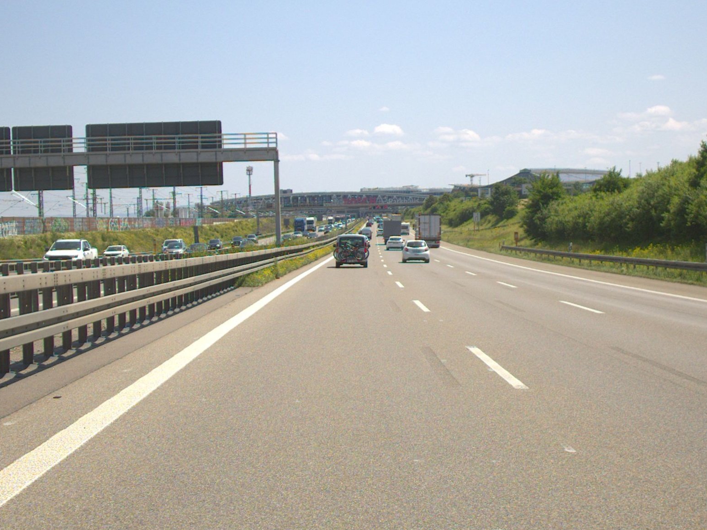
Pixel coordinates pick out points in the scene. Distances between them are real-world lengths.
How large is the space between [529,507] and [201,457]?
2.89 metres

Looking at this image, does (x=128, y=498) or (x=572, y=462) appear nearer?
(x=128, y=498)

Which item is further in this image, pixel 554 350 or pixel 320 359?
pixel 554 350

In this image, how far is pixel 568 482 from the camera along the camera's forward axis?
9.99 metres

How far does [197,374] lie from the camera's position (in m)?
18.0

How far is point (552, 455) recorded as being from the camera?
445 inches

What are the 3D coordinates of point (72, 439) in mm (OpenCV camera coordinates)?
(-2153, 1330, 12004)

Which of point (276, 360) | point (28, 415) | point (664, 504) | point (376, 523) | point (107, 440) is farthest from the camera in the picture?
point (276, 360)

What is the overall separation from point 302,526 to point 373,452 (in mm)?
2936

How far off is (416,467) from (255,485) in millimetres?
1340

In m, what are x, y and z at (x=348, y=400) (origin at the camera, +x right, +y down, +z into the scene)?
(-0.05, 1.30, 15.05)

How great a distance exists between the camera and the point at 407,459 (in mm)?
11089

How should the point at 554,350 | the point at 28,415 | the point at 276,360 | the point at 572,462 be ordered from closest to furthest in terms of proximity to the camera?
the point at 572,462 < the point at 28,415 < the point at 276,360 < the point at 554,350

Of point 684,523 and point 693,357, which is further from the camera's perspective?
point 693,357

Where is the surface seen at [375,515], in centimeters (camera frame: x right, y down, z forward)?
(12, 140, 882)

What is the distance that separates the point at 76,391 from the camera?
52.0ft

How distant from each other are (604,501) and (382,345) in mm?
13841

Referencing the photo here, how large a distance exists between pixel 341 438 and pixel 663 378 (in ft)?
21.2

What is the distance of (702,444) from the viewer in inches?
470

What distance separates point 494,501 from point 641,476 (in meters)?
1.44

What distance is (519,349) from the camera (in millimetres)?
22443

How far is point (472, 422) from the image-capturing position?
13361 millimetres

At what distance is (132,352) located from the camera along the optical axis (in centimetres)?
2153
